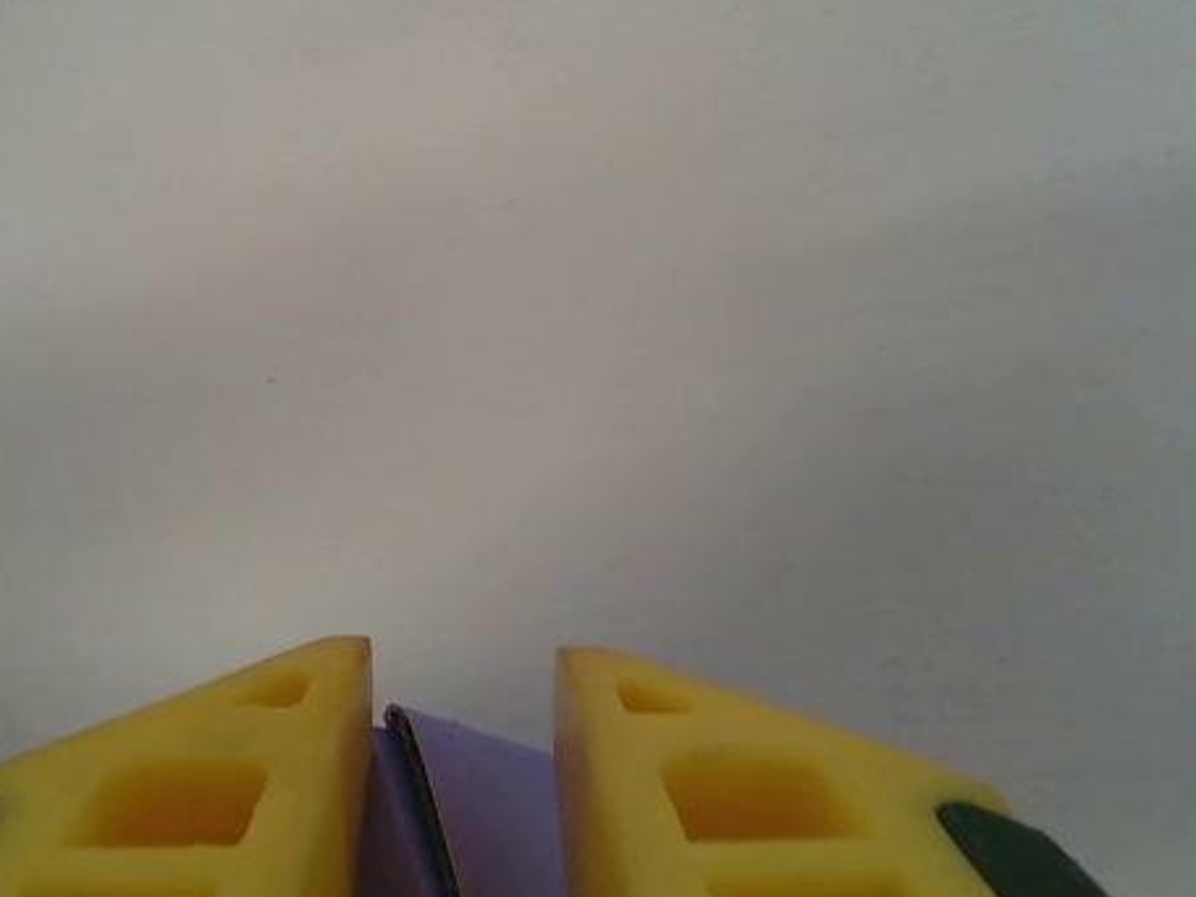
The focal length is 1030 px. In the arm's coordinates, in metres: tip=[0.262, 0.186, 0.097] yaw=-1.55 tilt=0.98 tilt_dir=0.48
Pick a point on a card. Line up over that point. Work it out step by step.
Card: pixel (481, 837)
Spot straight below the gripper: (791, 692)
Gap right in the image: about -0.007 m
Gap up in the image: about -0.014 m
Image right, in the arm's axes = (cos(yaw), sin(yaw)) = (cos(-1.55), sin(-1.55)) = (0.021, -1.000)
Image up, in the arm's axes = (-sin(yaw), cos(yaw)) = (1.000, 0.021)
Move = gap right * image right + gap up * image up = -0.007 * (0.021, -1.000) + (-0.014) * (1.000, 0.021) = (-0.014, 0.007) m
Target = tip + move = (0.262, 0.186) + (-0.014, 0.007) = (0.248, 0.193) m
Length of the move = sqrt((-0.014)^2 + 0.007^2) = 0.016 m
Already lined up (within 0.02 m)? 0.016 < 0.02, so yes
